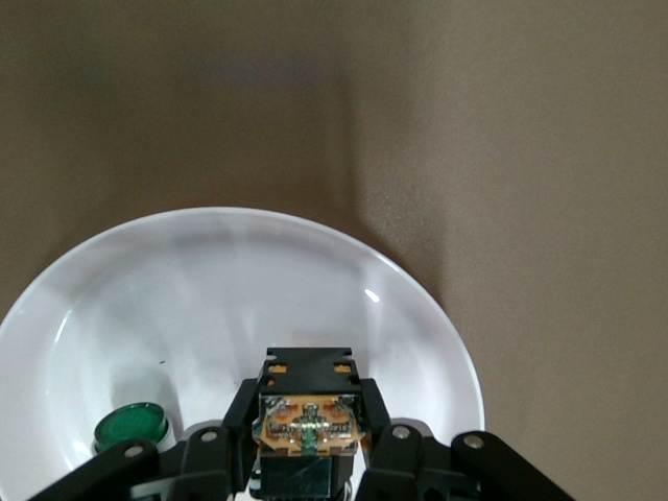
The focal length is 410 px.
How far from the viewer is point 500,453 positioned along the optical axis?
0.104 m

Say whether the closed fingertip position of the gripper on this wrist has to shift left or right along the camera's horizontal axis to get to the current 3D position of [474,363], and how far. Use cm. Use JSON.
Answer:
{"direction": "right", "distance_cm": 6.6}

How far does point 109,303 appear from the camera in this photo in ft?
0.470

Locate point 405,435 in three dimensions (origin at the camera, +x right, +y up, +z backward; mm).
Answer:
(20, -52, -115)

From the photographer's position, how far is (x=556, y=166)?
14.2cm

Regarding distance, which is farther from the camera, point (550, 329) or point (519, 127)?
point (550, 329)

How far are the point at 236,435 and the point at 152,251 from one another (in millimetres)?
66

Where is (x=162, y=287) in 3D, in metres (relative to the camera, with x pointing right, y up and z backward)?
(-0.062, -0.013, -0.143)

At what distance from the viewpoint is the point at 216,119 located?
13.5 centimetres

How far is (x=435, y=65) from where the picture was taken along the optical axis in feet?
0.434

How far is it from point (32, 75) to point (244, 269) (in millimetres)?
93

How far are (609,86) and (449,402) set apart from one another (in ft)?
0.414

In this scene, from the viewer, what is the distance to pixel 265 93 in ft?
0.437

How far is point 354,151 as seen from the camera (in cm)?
13.9

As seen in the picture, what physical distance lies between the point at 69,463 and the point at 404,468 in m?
0.141

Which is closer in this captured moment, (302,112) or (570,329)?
(302,112)

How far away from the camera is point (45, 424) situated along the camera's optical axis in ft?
0.502

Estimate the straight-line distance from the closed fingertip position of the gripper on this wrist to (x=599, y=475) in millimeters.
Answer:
135

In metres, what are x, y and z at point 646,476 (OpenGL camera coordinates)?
(0.138, -0.100, -0.179)

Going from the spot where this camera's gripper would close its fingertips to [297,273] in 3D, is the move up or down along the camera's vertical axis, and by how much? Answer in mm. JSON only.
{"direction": "up", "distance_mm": 52}

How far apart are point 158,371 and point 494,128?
15.1 centimetres

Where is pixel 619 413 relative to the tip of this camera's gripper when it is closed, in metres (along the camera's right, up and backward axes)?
(0.131, -0.009, -0.006)

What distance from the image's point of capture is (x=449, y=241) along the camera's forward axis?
0.148m

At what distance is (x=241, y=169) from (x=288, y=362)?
6.9cm
